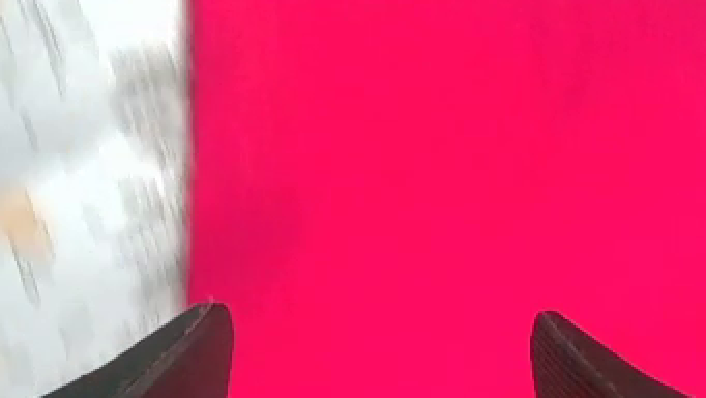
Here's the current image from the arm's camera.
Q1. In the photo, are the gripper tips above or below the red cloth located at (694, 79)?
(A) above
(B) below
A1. B

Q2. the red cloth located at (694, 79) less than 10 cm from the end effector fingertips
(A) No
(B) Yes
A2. A

